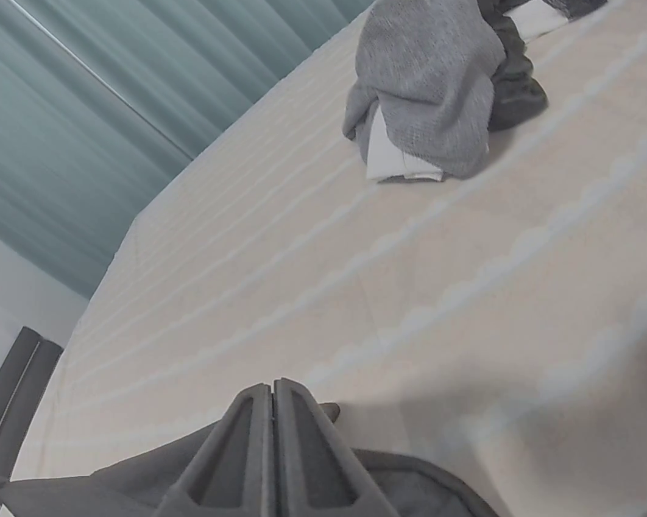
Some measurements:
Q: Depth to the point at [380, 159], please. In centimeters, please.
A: 28.8 centimeters
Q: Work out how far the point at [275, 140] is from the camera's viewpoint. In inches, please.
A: 25.2 inches
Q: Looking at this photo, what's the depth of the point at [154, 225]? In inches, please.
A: 38.2 inches
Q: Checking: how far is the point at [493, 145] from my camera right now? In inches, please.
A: 9.7 inches
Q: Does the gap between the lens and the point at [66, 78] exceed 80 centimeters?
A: yes
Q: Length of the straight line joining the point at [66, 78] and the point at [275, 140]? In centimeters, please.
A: 141.5 centimeters
